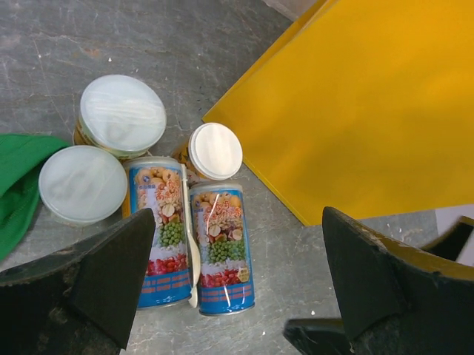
To separate the pale lid at pixel [122, 112] from the blue Progresso soup can at pixel [221, 234] by inserting the gripper between them, on which side of the pale lid at pixel [122, 112] does it enter in the image, right or left?
[1] left
[2] right

2

Which side of the blue Progresso soup can at pixel [221, 234], left or right in the camera view, faces away from the pale lid at pixel [122, 112]?
[1] left
[2] right

2

For a grab at the centre of this view, which way would the grab be too far relative to the green cloth at pixel [24, 153], right or left?
[1] left
[2] right

2

